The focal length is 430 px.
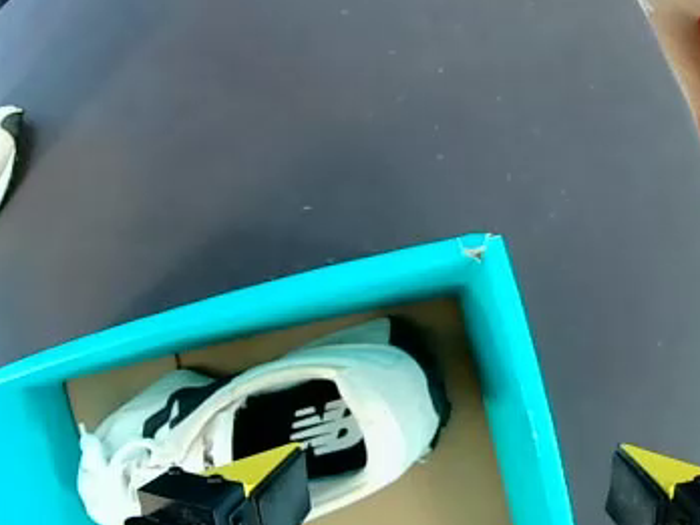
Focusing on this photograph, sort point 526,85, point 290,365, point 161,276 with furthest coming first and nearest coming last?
1. point 161,276
2. point 526,85
3. point 290,365

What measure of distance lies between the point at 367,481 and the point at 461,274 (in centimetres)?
10.0

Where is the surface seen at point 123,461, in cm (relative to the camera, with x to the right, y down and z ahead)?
(-14.8, 11.4, 21.6)

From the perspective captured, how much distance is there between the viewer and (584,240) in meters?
0.265

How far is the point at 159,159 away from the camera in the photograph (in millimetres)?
329

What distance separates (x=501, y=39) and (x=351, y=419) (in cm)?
30.0

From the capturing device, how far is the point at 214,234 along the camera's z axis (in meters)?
0.311

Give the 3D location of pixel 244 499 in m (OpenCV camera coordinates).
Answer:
(-0.025, 0.048, 0.077)

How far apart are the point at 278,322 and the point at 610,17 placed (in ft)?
1.204

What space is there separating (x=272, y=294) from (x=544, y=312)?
196 millimetres

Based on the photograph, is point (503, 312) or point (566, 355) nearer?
point (503, 312)

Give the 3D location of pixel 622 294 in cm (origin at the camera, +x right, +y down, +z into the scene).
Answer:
(19.0, 2.1, 25.5)

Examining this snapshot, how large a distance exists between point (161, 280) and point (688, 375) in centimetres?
41.5

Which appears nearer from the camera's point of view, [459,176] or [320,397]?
[320,397]

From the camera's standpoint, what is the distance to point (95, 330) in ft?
1.060

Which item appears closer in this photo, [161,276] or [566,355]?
[566,355]

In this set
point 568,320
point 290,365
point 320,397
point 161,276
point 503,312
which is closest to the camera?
point 503,312

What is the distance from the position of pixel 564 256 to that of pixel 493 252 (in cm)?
16.0

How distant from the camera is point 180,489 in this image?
7.4 centimetres

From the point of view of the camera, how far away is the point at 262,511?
0.082 metres

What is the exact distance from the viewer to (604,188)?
10.49 inches

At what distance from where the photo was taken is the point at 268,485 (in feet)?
0.287

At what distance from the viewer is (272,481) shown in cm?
9.0
